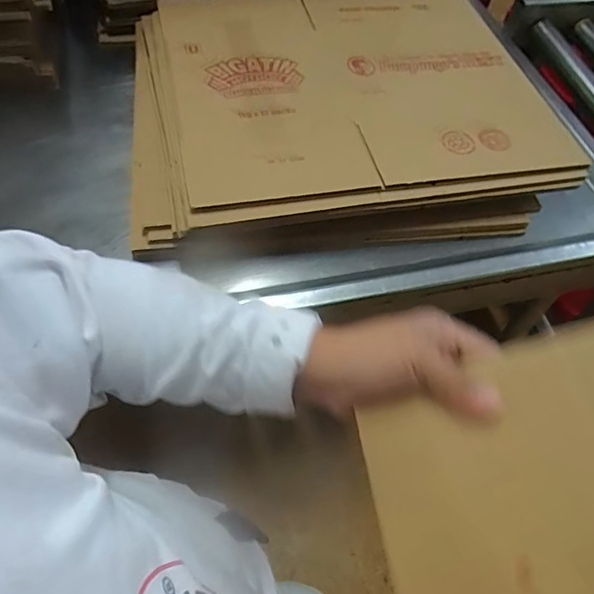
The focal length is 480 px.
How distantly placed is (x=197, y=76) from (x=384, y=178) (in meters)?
0.33

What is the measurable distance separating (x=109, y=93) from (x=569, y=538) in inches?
35.99

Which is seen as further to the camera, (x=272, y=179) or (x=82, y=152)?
(x=82, y=152)

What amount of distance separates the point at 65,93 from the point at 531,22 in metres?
0.90

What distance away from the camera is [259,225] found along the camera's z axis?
626 mm

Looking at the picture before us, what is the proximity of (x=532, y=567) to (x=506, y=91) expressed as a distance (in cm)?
71.7

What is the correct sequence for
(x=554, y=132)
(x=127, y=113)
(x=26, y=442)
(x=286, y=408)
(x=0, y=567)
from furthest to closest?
1. (x=127, y=113)
2. (x=554, y=132)
3. (x=286, y=408)
4. (x=26, y=442)
5. (x=0, y=567)

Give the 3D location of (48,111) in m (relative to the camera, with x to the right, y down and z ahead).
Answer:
(-0.437, -0.325, 0.875)

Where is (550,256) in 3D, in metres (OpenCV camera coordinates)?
(0.361, -0.058, 0.682)

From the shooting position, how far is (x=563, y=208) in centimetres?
76.4

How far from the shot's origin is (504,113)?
2.366 ft

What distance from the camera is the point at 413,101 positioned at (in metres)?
0.72

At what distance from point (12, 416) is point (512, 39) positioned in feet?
3.78

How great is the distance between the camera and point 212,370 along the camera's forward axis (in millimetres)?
299

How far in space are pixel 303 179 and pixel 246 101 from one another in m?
0.17

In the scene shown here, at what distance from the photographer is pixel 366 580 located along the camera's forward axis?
118.4 centimetres

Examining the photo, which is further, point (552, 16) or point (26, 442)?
point (552, 16)

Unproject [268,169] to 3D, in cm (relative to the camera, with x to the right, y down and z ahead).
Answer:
(-3.6, -16.5, 63.7)

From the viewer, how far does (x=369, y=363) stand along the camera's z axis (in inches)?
10.90

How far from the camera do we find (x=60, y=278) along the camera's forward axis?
283mm

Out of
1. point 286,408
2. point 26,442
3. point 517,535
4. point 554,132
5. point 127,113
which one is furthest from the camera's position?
point 127,113

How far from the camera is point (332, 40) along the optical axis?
809 millimetres
